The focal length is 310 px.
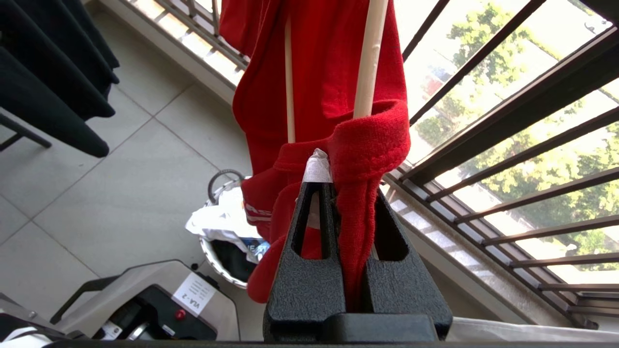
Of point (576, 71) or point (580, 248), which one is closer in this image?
point (576, 71)

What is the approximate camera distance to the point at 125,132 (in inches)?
53.68

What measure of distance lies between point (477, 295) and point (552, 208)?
0.576m

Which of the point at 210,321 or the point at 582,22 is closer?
the point at 582,22

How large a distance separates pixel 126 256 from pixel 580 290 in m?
1.637

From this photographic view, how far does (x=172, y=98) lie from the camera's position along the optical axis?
1456mm

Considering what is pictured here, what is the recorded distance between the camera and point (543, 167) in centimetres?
80.1

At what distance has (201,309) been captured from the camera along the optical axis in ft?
3.193

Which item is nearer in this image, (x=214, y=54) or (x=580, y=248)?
(x=580, y=248)

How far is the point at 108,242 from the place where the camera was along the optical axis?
47.58 inches

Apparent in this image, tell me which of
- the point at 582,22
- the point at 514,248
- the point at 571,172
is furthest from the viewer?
the point at 514,248

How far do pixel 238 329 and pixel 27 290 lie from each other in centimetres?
79.9

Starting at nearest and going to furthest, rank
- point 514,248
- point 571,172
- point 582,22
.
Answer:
1. point 582,22
2. point 571,172
3. point 514,248

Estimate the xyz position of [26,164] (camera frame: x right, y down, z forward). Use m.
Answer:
(-1.138, -0.036, 1.247)

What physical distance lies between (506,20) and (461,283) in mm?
1058

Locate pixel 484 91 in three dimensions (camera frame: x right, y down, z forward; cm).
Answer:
(41.8, -19.9, 75.1)

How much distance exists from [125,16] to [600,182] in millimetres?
1811

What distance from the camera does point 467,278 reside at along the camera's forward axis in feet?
4.026

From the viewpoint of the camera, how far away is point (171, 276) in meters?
0.986

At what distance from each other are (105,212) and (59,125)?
28.79 inches

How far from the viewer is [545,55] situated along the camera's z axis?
24.09 inches

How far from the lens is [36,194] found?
122.0 cm

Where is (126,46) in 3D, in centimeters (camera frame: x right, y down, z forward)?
(-88.4, -61.0, 149.8)
